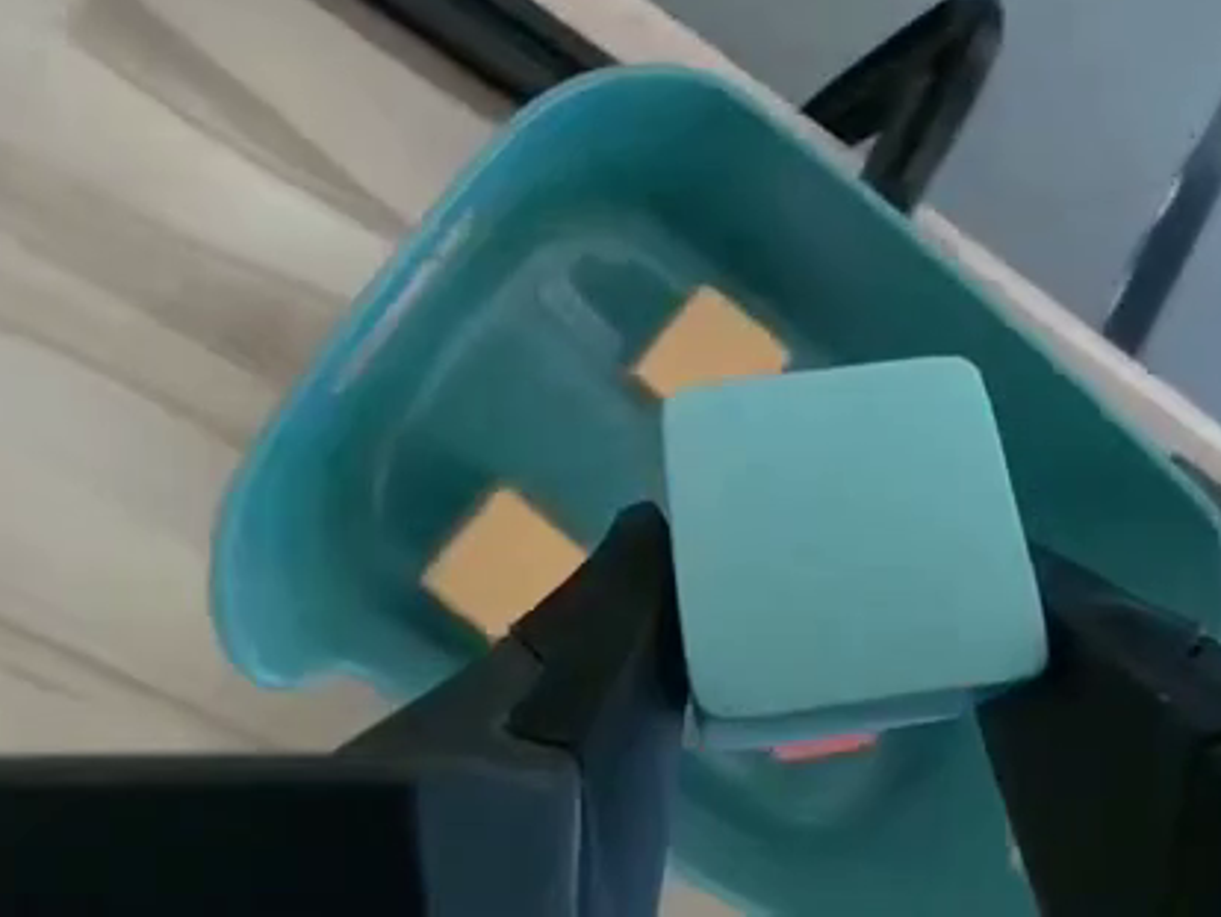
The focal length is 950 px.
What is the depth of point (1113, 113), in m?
0.850
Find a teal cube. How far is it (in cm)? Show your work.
Pixel: (847, 541)
Opposite edges: (828, 371), (873, 731)
Span in pixels = √((873 - 828)² + (731 - 371)²) = 363 px
Actual span ≈ 3.3 cm
Distance from the camera = focal length × actual span / span in pixels = 950 × 3.3 / 363 = 8.6 cm
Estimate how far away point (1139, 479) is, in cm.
23.2
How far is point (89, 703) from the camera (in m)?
0.233
